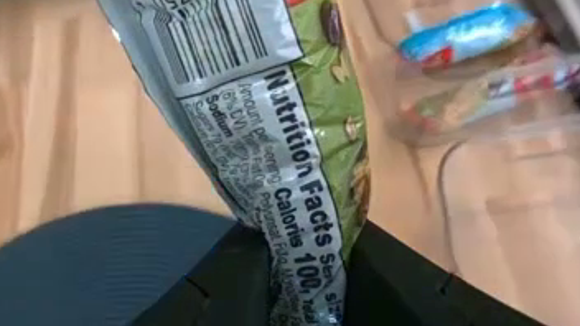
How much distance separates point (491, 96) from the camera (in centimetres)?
41.3

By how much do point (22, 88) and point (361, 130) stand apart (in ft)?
1.490

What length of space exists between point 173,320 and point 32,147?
0.422 metres

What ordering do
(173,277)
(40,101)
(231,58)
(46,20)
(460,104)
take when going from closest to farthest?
1. (231,58)
2. (173,277)
3. (460,104)
4. (40,101)
5. (46,20)

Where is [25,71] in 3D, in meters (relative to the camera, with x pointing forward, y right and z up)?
(0.468, -0.239, 0.083)

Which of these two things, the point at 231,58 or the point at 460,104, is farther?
the point at 460,104

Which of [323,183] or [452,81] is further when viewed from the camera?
[452,81]

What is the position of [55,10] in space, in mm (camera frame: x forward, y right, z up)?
(499, -227, 147)

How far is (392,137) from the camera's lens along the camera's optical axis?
16.85 inches

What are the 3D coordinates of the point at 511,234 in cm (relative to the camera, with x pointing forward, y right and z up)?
(39.1, 15.6, -5.0)

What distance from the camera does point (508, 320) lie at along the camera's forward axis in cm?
6.5

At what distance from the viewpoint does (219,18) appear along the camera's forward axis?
0.073m

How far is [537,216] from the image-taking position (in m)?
0.396

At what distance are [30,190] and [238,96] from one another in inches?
15.51

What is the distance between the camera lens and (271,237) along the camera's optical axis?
8.7cm

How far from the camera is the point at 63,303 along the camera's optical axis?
371 millimetres

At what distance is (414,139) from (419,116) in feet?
0.061

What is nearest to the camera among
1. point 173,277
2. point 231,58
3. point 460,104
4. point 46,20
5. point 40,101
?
point 231,58

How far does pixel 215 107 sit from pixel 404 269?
36 millimetres

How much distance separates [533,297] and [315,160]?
0.343 meters

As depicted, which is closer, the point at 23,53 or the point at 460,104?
the point at 460,104

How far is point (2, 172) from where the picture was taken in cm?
42.3

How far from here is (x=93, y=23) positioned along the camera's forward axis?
49.0 centimetres
